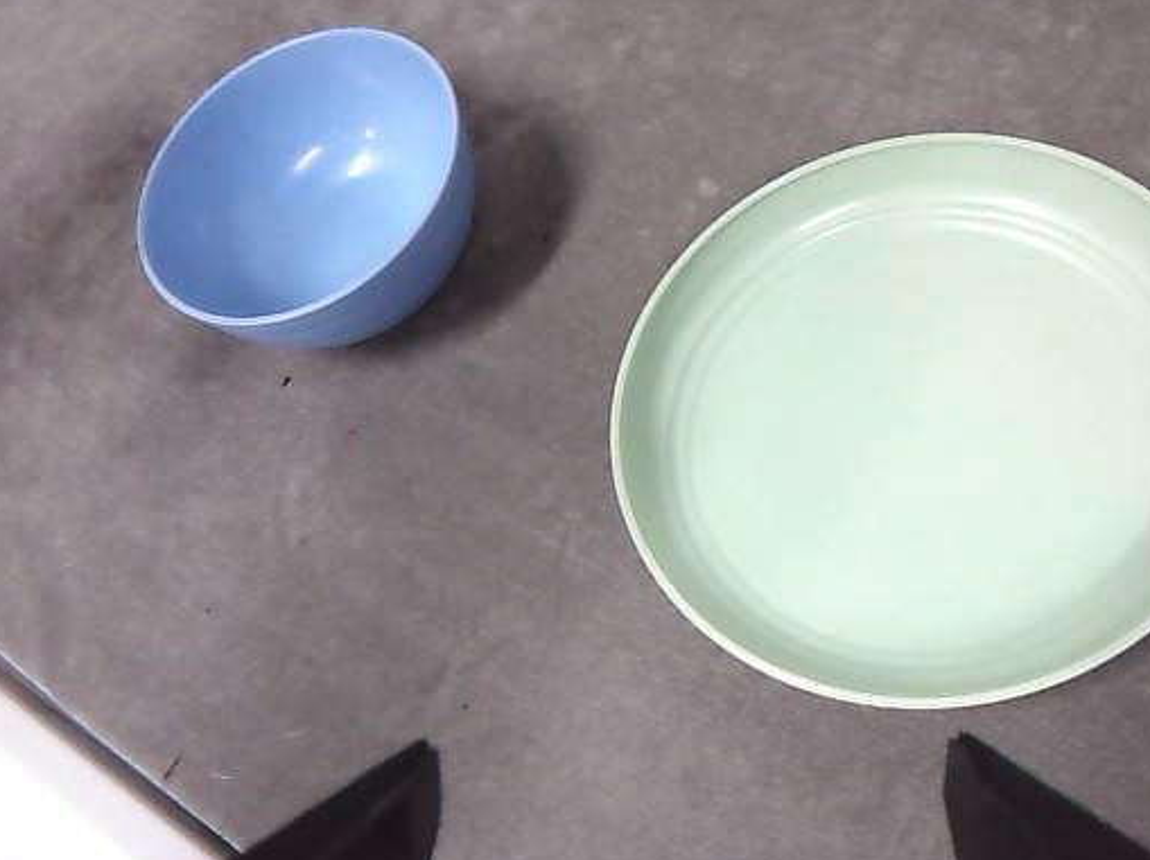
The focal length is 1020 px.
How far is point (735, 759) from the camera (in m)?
0.324
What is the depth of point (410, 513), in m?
0.387
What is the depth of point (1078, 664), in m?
0.290
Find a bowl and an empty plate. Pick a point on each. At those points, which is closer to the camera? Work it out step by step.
Bowl: pixel (310, 183), depth ≈ 45.1 cm
Empty plate: pixel (938, 411), depth ≈ 34.6 cm
Compare the depths: 34.6 < 45.1
Closer: empty plate
